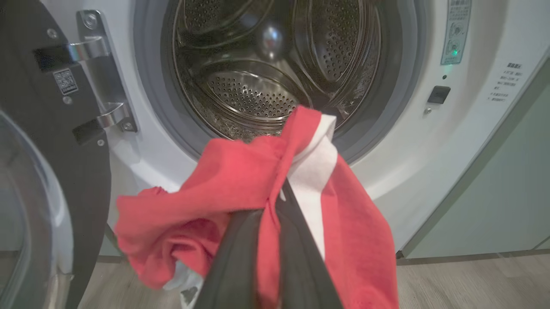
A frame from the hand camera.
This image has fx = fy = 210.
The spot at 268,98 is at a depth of 67.0 cm.
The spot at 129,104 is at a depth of 26.4 cm.
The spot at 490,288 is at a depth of 53.9 cm.
